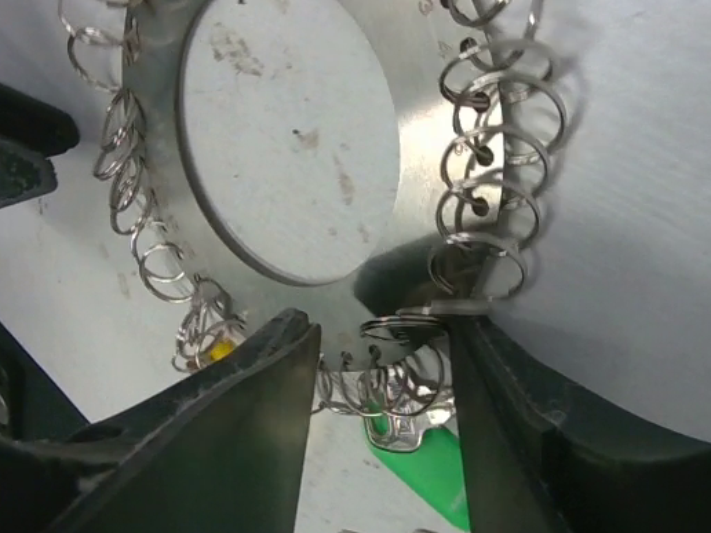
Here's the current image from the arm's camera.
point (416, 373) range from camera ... 16.4 cm
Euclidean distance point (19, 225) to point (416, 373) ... 22.8 cm
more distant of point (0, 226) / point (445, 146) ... point (0, 226)
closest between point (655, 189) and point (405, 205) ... point (655, 189)
